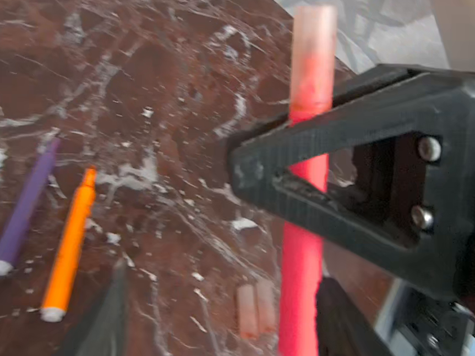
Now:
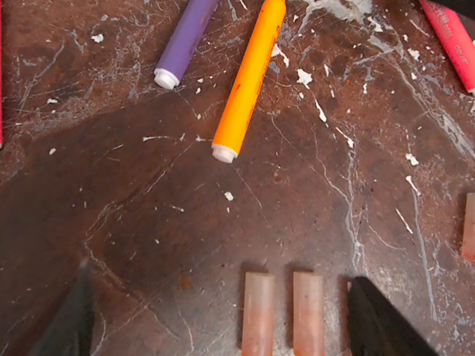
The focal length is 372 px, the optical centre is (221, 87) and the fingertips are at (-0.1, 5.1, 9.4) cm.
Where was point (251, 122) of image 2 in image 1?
[74, 283]
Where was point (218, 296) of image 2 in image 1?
out of view
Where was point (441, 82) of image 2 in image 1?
[209, 216]
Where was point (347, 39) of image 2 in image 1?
[142, 203]
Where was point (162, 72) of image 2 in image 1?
out of view
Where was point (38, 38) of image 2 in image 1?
out of view
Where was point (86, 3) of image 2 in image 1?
out of view
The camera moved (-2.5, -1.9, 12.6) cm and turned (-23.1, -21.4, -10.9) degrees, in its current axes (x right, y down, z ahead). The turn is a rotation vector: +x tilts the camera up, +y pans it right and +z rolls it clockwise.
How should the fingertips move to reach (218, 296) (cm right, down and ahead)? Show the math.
Same point in image 1: out of view, so can't triangulate
Depth ≈ 19.2 cm
Right of the camera ≈ -0.1 cm
Down from the camera ≈ 10.1 cm
Offset = (right, down, depth) - fingertips = (-0.1, 10.1, 19.2) - (-0.1, 5.1, 9.4) = (0.0, 5.0, 9.8) cm
Is that point where the fingertips would close? no
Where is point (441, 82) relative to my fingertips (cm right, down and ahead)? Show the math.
Same point in image 1: (209, 216)
Lens distortion: small
With the camera's turn undone = (209, 216) rotated by (23.1, 21.4, 10.9) degrees = (341, 72)
Disparity in x = 341 - 441 = -100 px
Pixels from centre = 341 - 221 = 120 px
Depth = (focal length * move right - pixels from centre * move ahead) / disparity = (372 * (-2.5) - 120 * 12.6) / (-100) = (-930 - 1512) / (-100) = -2442 / (-100) = 24.4 cm
Right of the camera = (x - centre x) * depth / focal length = (441 - 221) * 24.4 / 372 = 14.4 cm
Down from the camera = (y - centre y) * depth / focal length = (82 - 87) * 24.4 / 372 = -0.3 cm
Offset = (right, down, depth) - fingertips = (14.4, -0.3, 24.4) - (-0.1, 5.1, 9.4) = (14.5, -5.4, 15.0) cm
Is that point where the fingertips would close? no
